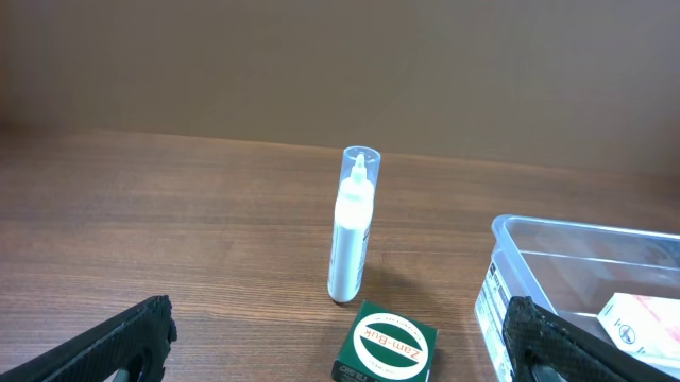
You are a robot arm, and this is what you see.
Of the container at (565, 263) and the small spray bottle at (353, 202), the object with the larger distance to the gripper's fingertips is the container.
Horizontal move in the image needed to bring the small green Zam-Buk box at (386, 354) to the container at (565, 263): right.
Vertical direction in the photo, the small green Zam-Buk box at (386, 354) to the container at (565, 263): up.
